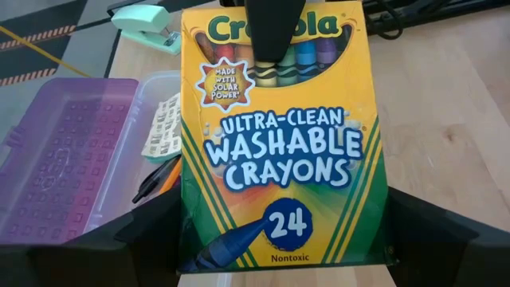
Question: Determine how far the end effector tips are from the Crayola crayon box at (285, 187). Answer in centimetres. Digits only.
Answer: 2.6

